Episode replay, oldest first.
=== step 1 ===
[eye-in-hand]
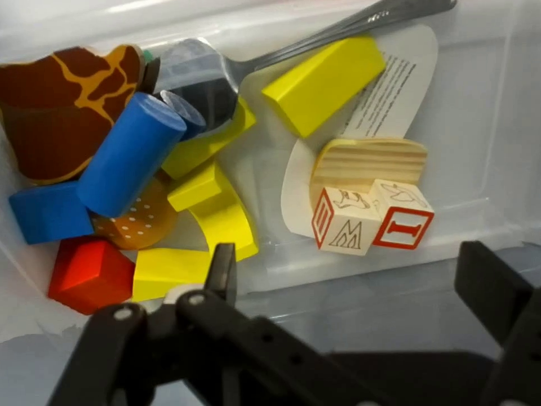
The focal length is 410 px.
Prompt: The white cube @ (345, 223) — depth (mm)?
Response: 240 millimeters

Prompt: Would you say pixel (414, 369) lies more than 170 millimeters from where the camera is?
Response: no

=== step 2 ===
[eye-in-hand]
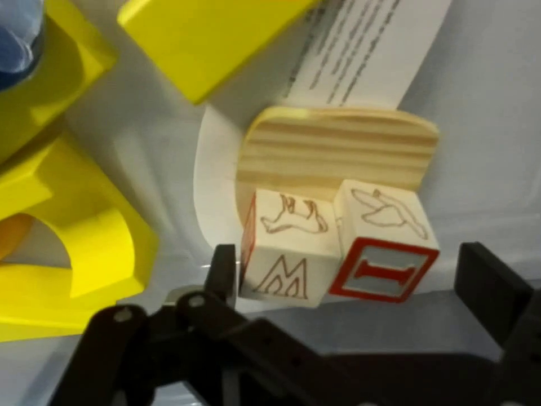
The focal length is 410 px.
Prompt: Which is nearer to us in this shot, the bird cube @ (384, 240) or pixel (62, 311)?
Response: the bird cube @ (384, 240)

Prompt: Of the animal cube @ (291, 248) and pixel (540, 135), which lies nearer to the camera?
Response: the animal cube @ (291, 248)

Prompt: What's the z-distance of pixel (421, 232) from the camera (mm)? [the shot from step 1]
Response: 250 millimeters

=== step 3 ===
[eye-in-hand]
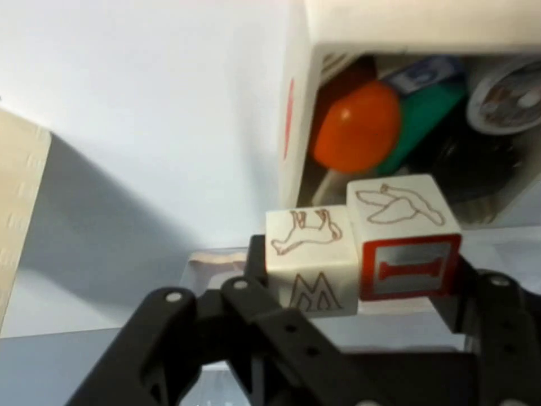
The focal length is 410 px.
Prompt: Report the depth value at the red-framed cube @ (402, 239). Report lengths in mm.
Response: 125 millimeters

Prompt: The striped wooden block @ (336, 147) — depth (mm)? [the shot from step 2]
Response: 143 millimeters

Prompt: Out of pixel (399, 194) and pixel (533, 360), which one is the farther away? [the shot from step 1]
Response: pixel (399, 194)

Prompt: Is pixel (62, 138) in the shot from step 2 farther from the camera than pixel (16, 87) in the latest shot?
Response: no

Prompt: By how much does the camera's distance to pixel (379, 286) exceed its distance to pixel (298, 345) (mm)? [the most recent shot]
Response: 48 millimeters

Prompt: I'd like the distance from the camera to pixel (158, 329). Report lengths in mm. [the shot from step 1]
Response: 111 millimeters

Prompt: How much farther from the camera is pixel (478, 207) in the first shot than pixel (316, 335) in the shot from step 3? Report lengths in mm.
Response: 225 millimeters

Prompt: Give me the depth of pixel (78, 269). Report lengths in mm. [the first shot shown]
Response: 240 millimeters

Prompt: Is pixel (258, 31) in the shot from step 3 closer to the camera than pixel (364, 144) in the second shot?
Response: no

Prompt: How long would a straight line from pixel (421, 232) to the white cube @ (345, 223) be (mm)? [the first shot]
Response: 49 millimeters

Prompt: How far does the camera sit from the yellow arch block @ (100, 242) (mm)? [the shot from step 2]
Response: 160 millimeters

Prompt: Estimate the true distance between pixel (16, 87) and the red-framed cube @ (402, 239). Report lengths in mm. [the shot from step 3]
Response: 209 millimeters

